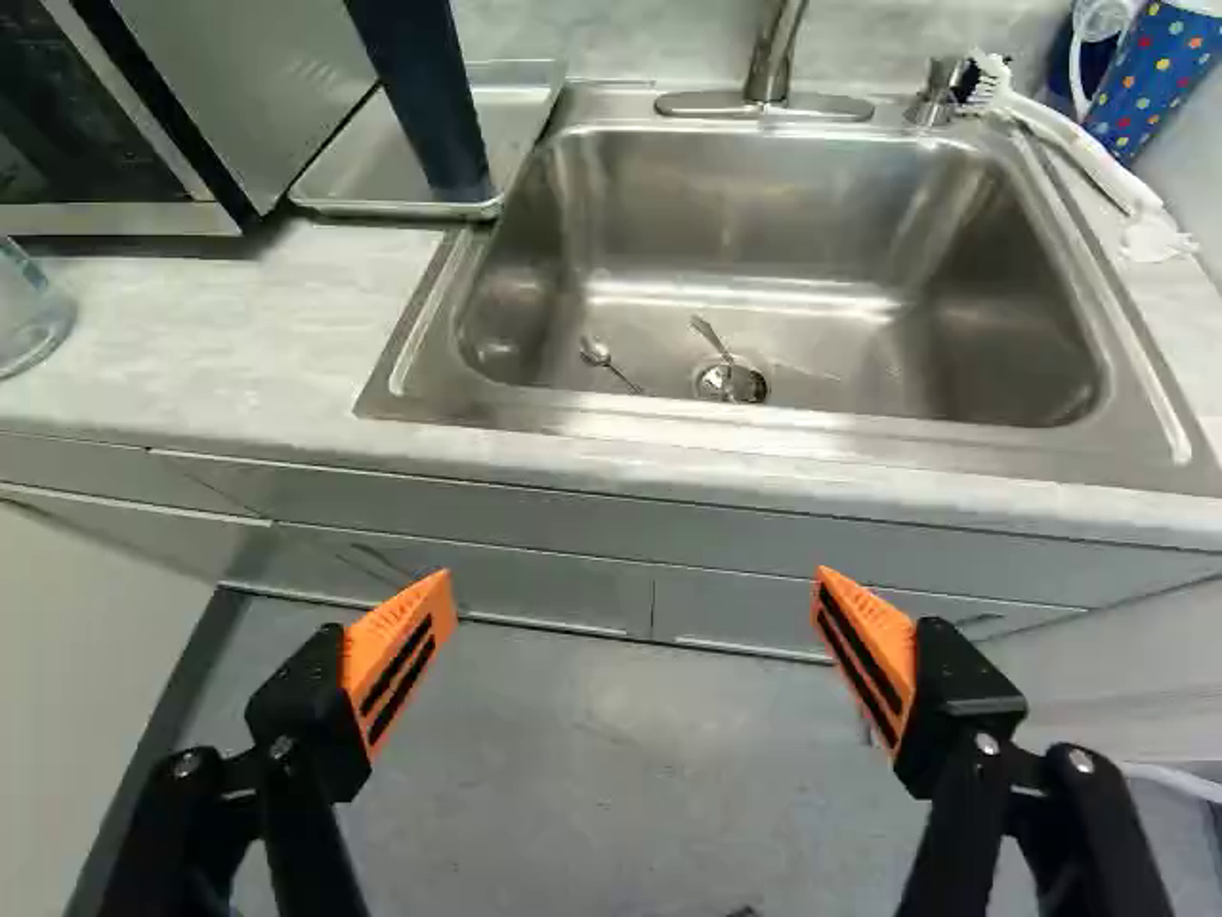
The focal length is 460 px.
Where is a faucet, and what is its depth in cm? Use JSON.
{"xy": [766, 94], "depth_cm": 52.0}
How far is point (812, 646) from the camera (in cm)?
87.1
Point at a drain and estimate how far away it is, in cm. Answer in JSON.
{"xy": [732, 383], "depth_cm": 63.0}
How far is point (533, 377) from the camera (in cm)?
58.9
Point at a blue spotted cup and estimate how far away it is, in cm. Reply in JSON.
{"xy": [1131, 104], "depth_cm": 42.3}
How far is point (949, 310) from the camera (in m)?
0.573
